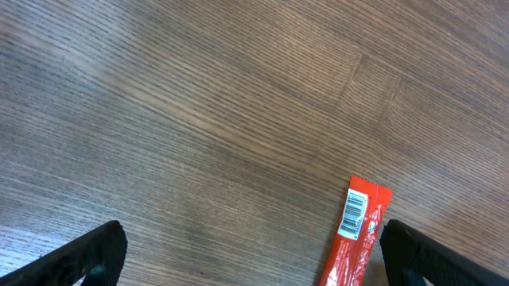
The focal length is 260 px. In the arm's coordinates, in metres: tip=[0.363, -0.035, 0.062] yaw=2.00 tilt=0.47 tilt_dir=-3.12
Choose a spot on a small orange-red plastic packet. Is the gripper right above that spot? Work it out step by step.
Small orange-red plastic packet: pixel (368, 197)
Spot straight below the gripper: (231, 192)
Offset right in the image ≈ 0.097 m
Offset up in the image ≈ -0.006 m
Image right, in the arm's axes = (cos(yaw), sin(yaw)) = (cos(2.00), sin(2.00)) = (-0.416, 0.909)
Image up, in the arm's axes = (-sin(yaw), cos(yaw)) = (-0.909, -0.416)
Move = offset right × image right + offset up × image up = 0.097 × (-0.416, 0.909) + (-0.006) × (-0.909, -0.416) = (-0.035, 0.091) m
Goal = tip + move = (0.363, -0.035) + (-0.035, 0.091) = (0.328, 0.056) m
Length of the move = √((-0.035)² + 0.091²) = 0.097 m
Lined up (within 0.02 m)? 0.097 ≥ 0.02, so no
